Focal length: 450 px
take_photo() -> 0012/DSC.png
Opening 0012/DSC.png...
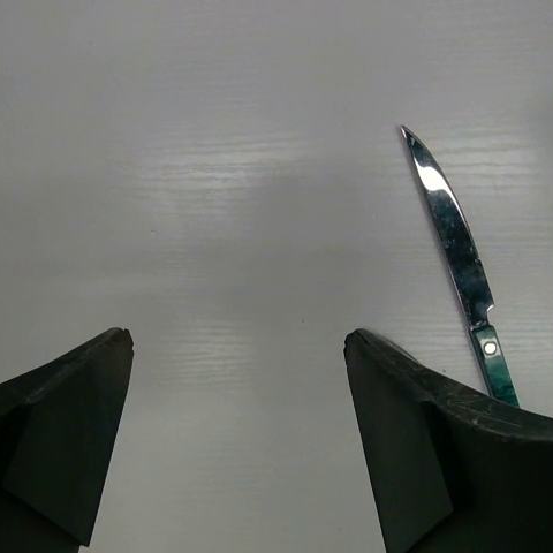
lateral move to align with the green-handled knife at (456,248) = 0.12 metres to the right
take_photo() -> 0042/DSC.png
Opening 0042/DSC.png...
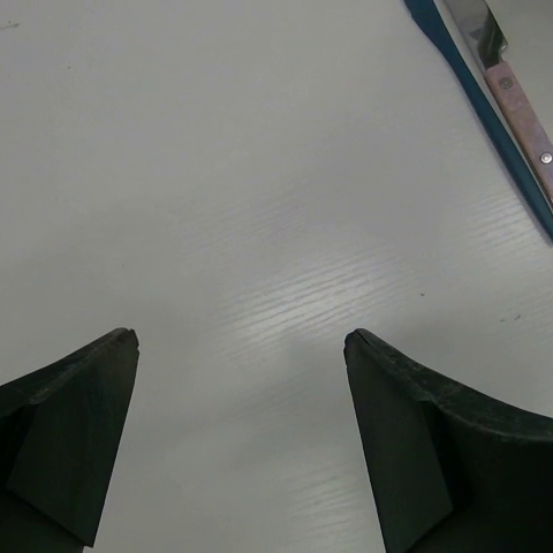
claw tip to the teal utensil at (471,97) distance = 0.20 metres
